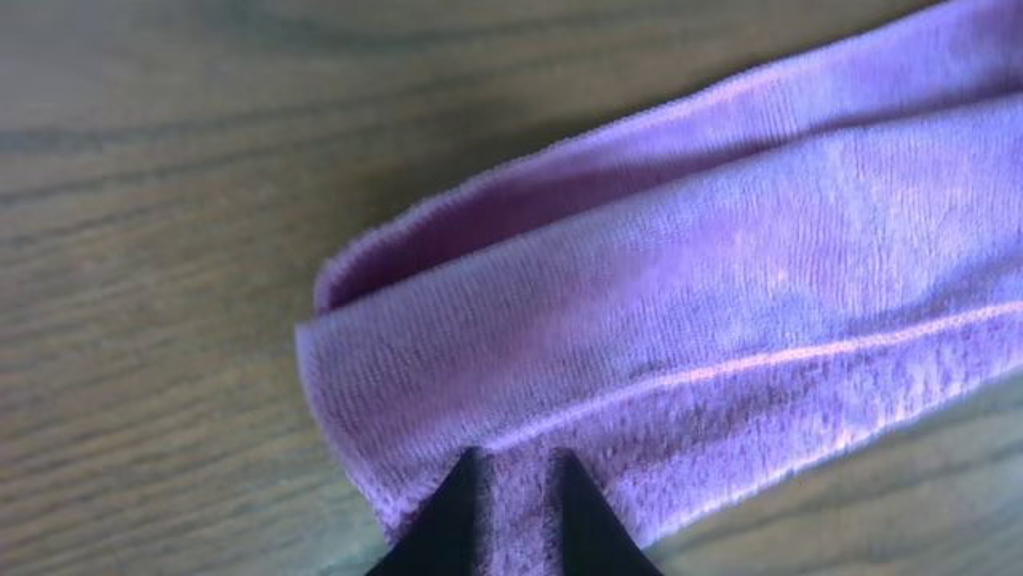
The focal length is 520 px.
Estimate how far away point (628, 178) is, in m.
0.17
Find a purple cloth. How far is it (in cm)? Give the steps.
Location: (694, 298)
Edge pixels: (634, 117), (772, 482)
Size in the image = √((772 − 634)² + (482 − 117)²) = 390 px
Physical size ≈ 12.2 cm
Depth = focal length × physical size / size in the image = 520 × 12.2 / 390 = 16.3 cm
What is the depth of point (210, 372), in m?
0.15
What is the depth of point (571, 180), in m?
0.17
